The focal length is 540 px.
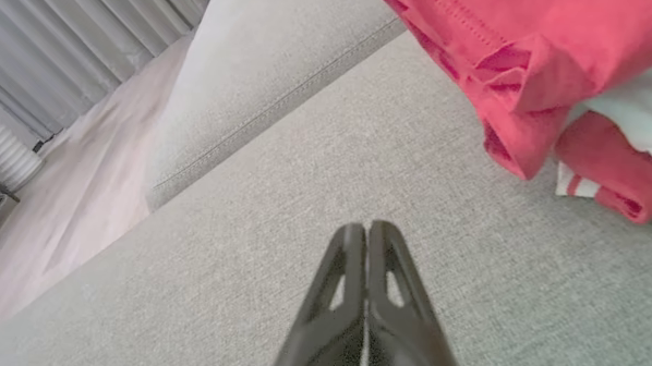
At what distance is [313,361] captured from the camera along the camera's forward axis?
0.072 meters

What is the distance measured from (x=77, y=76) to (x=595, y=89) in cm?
406.7

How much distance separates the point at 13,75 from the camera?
3709 millimetres

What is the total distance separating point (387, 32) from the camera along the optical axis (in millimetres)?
567

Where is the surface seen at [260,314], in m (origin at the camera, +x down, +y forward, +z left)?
(0.059, 0.240, 0.029)

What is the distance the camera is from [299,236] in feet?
0.865

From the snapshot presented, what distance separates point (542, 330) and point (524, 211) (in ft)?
0.160

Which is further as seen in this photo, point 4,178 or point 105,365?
point 4,178

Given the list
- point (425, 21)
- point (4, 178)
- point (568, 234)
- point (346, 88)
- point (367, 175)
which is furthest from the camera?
point (4, 178)

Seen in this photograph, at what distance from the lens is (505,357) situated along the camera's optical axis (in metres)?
0.159

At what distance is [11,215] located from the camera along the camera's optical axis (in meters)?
2.839

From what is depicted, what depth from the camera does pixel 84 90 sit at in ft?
12.457

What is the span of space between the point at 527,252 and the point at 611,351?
0.045 metres

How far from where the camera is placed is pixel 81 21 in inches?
141.00

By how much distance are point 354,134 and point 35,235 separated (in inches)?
90.03

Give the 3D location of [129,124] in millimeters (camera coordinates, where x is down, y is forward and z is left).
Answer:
(-281, 2658, 945)

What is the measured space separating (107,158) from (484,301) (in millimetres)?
2480

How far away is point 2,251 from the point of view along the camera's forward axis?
240.0cm

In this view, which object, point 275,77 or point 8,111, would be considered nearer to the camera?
point 275,77

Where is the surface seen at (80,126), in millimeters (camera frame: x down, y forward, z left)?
(-353, 3487, 1545)

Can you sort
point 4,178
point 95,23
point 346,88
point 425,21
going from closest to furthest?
1. point 425,21
2. point 346,88
3. point 4,178
4. point 95,23

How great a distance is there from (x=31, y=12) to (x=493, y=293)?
402.8 centimetres

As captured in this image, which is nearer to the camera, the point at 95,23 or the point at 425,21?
the point at 425,21
